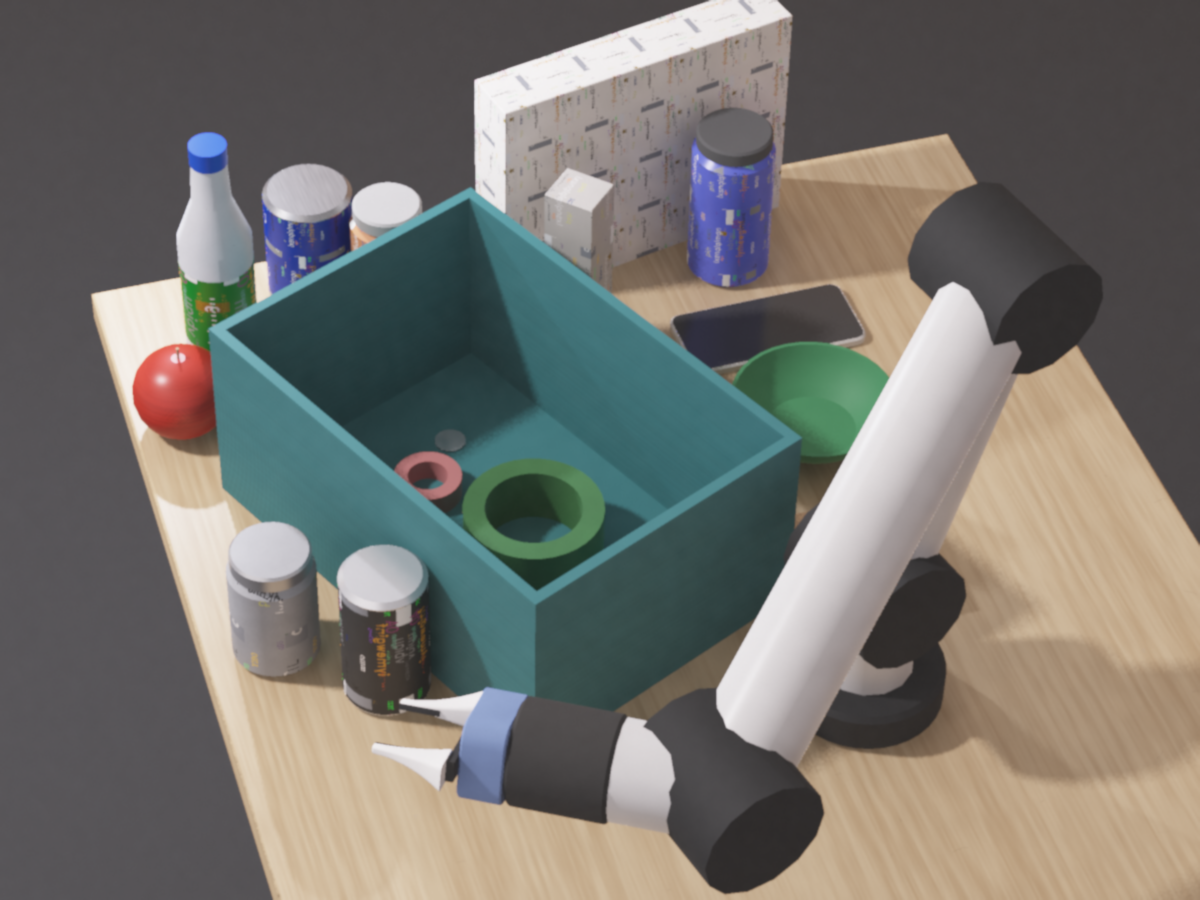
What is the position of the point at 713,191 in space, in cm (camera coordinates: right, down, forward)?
(9.4, -21.4, 279.0)

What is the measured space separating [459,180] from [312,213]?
1165mm

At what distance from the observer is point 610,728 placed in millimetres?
2197

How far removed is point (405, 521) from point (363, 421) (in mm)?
291

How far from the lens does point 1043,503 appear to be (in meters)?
2.684

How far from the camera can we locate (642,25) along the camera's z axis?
278.5 centimetres

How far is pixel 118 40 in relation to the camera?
13.423ft

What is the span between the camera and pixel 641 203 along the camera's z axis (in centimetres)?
284.8

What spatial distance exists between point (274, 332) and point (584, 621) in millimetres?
372

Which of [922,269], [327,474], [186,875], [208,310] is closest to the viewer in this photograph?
[922,269]

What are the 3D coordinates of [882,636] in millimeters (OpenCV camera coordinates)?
(202, 133, 2410)

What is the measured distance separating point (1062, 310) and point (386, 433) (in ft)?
2.173

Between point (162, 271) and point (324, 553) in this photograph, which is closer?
point (324, 553)

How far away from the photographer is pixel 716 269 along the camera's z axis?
284.6 centimetres

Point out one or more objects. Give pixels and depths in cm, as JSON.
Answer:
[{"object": "bowl", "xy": [815, 394], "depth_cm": 276.3}, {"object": "phone", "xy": [767, 326], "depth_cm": 281.8}]

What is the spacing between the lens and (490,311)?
273.8cm

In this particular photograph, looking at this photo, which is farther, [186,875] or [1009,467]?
[186,875]

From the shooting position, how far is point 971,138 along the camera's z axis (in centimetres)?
398.4
